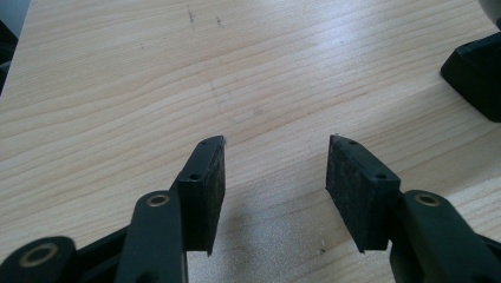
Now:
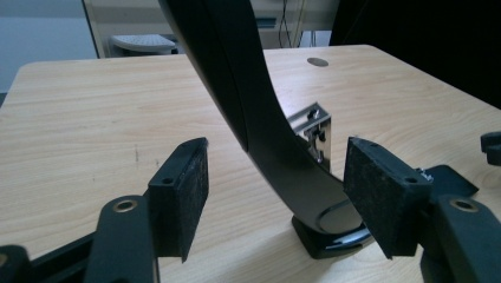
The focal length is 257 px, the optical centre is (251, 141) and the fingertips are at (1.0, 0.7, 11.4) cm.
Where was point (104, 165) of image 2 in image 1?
[152, 32]
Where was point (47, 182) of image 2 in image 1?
[91, 56]
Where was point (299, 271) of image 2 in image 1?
[472, 140]
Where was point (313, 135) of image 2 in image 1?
out of view
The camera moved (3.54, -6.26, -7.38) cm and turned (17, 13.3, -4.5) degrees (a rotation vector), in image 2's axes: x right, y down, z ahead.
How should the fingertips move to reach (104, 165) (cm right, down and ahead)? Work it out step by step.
Same point in image 1: (152, 32)
Lens distortion: small
Corrected for the turn = (152, 32) rotated by (-17, -13.3, 4.5) degrees = (94, 97)
Parallax in y = 97 - 165 = -68 px
Pixels from centre = 97 - 141 = -44 px
Depth = (focal length · move down - pixels from centre · move ahead) / parallax = (257 · (-6.26) - (-44) · (-7.38)) / (-68) = (-1608.82 - 324.72) / (-68) = -1933.54 / (-68) = 28.4 cm
Right of the camera = (x - centre x) · depth / focal length = (104 - 251) · 28.4 / 257 = -16.2 cm
Down from the camera = (y - centre y) · depth / focal length = (165 - 141) · 28.4 / 257 = 2.7 cm
Offset = (right, down, depth) - fingertips = (-16.2, 2.7, 28.4) - (1.0, 0.7, 11.4) = (-17.2, 2.0, 17.0) cm
Between the fingers? no
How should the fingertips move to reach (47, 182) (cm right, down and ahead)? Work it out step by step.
Same point in image 1: (91, 56)
Lens distortion: small
Corrected for the turn = (91, 56) rotated by (-17, -13.3, 4.5) degrees = (13, 111)
Parallax in y = 111 - 182 = -71 px
Pixels from centre = 111 - 141 = -30 px
Depth = (focal length · move down - pixels from centre · move ahead) / parallax = (257 · (-6.26) - (-30) · (-7.38)) / (-71) = (-1608.82 - 221.4) / (-71) = -1830.22 / (-71) = 25.8 cm
Right of the camera = (x - centre x) · depth / focal length = (47 - 251) · 25.8 / 257 = -20.5 cm
Down from the camera = (y - centre y) · depth / focal length = (182 - 141) · 25.8 / 257 = 4.1 cm
Offset = (right, down, depth) - fingertips = (-20.5, 4.1, 25.8) - (1.0, 0.7, 11.4) = (-21.5, 3.4, 14.4) cm
Between the fingers? no
